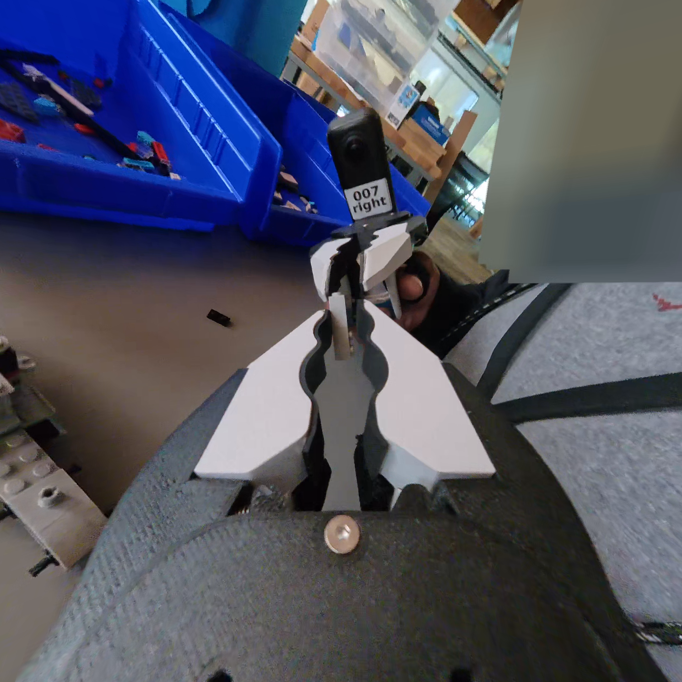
Where along the depth axis is the small light grey plate located at (339,328), counting from the camera? Answer in a sentence.
Answer:
It's roughly 5.6 inches from the lens.
Camera distance of the surface at (587,509)? Answer in a sentence.
Answer:
It's about 5.2 inches away.
What depth would a depth sensor at the camera report for the surface at (191,115)? Tell me briefly.
Answer:
11.0 inches, roughly.
